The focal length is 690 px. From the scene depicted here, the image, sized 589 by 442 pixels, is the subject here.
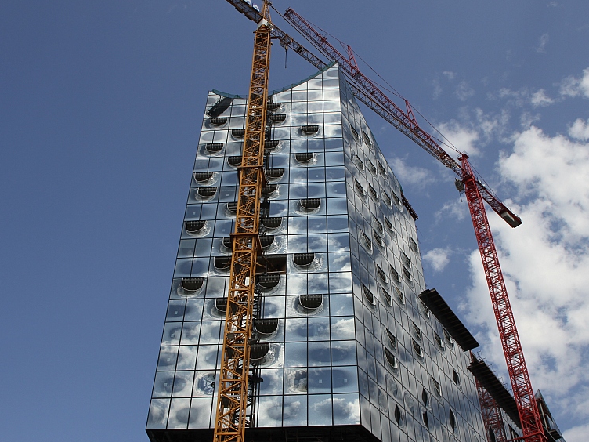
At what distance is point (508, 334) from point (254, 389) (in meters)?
36.7

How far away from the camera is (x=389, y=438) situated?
43.3 m

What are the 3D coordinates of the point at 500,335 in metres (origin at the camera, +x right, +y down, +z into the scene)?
(21.31, 11.85, 70.70)

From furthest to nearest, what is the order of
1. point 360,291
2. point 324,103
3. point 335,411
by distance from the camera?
point 324,103, point 360,291, point 335,411

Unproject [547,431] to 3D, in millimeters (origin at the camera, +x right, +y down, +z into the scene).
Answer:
(25147, 20936, 67846)

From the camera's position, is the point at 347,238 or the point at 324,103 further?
the point at 324,103

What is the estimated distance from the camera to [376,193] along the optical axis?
210 feet

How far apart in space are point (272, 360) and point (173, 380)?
6.51 m

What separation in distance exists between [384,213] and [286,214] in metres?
12.7

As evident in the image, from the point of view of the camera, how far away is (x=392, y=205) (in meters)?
68.3

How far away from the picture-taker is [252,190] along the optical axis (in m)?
53.9

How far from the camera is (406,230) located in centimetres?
6986

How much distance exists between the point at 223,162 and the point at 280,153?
496cm

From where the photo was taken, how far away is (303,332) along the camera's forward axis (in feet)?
152

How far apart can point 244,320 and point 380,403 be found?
10.2 m

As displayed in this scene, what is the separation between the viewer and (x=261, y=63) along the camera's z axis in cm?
6429

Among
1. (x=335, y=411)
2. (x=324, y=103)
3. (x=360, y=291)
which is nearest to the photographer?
(x=335, y=411)

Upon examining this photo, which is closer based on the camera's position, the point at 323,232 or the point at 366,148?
the point at 323,232

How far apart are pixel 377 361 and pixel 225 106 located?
31.4 meters

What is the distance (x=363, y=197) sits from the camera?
2353 inches

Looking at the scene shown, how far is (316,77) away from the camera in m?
70.0

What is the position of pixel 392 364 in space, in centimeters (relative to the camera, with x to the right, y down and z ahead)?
(691, 1018, 4864)
